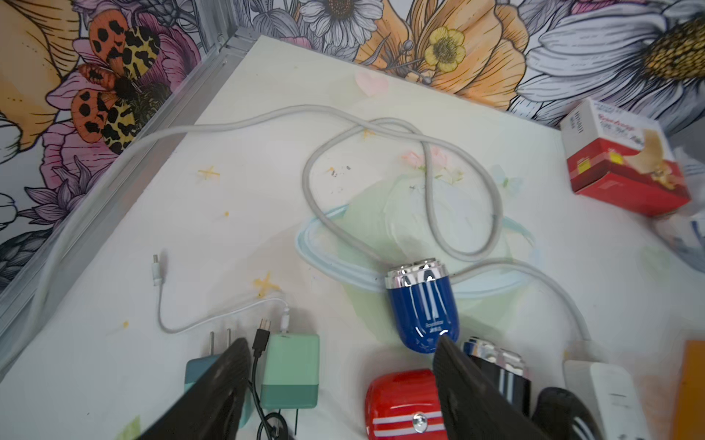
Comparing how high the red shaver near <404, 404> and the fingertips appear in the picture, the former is lower.
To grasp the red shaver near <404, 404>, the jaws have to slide right.
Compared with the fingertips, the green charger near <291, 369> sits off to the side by 39mm to the left.
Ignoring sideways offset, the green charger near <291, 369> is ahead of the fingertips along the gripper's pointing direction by 51mm.
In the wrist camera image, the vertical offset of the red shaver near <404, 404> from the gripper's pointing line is 110mm down.
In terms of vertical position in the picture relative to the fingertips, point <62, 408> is further down.
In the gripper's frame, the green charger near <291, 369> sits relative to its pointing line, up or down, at 90mm down.
